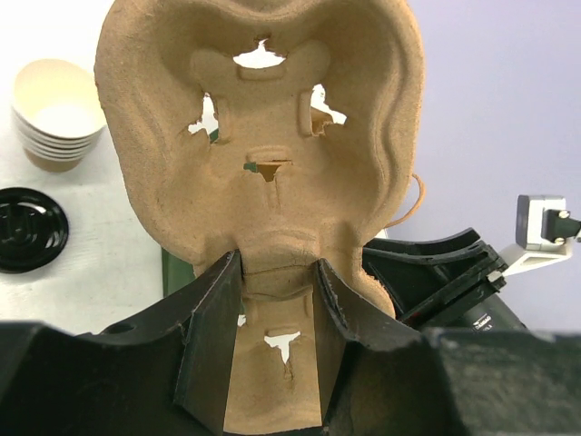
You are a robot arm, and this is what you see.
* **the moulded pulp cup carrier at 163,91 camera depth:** 5.0 inches
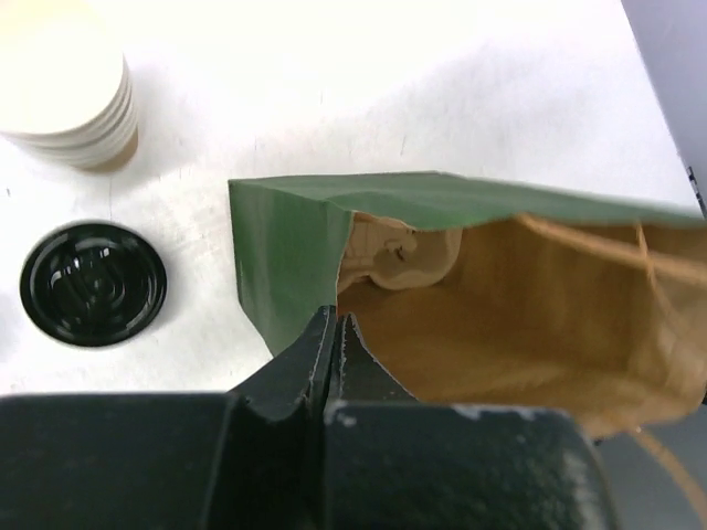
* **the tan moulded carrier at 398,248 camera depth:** 16.6 inches
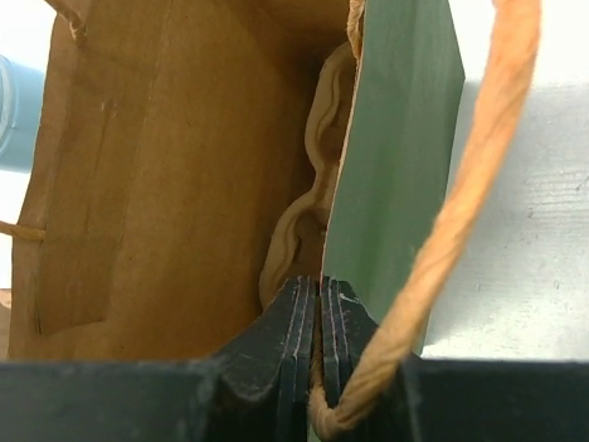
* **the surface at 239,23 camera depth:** 10.5 inches
